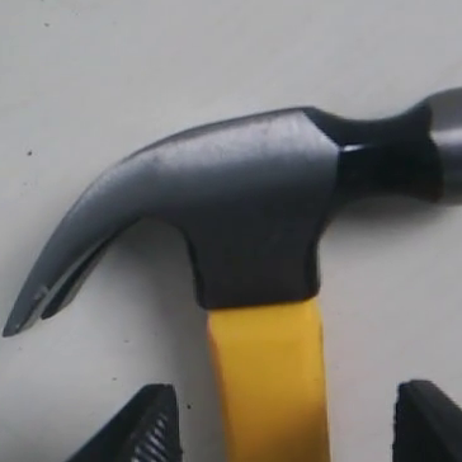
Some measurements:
How far to the side of the end effector does the hammer lie, in mm? left by 7
How much reach is still needed along the approach axis to get level with the hammer, in mm? Just the number. 18
Check the wrist cam and decide if the hand goes up or down to aim at the hammer. up
